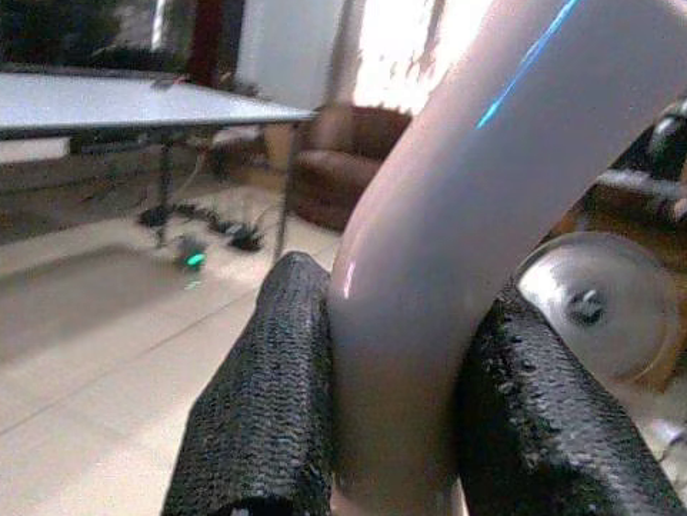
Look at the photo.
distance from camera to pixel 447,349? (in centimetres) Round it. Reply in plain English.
Looks like 7cm.

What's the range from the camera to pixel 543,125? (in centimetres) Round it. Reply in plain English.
Approximately 7cm.

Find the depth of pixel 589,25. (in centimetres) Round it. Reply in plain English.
Around 7cm.

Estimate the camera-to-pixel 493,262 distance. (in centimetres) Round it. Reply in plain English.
Around 7cm.

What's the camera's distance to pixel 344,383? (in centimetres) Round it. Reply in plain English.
8cm or so.

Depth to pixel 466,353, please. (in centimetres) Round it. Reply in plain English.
7cm, roughly.

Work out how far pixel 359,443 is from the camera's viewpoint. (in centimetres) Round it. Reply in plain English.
About 8cm from the camera.

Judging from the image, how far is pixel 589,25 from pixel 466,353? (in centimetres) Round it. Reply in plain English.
It comes to 4cm.

